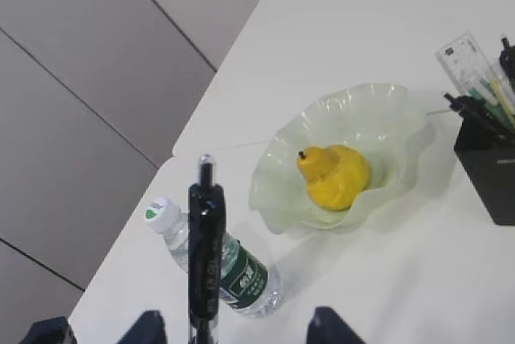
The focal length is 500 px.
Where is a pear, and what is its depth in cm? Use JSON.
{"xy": [333, 177], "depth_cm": 54.5}
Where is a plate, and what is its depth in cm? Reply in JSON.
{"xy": [388, 115], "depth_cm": 58.9}
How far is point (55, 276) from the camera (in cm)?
117.9
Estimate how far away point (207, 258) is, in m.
0.185
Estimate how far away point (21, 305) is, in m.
1.135
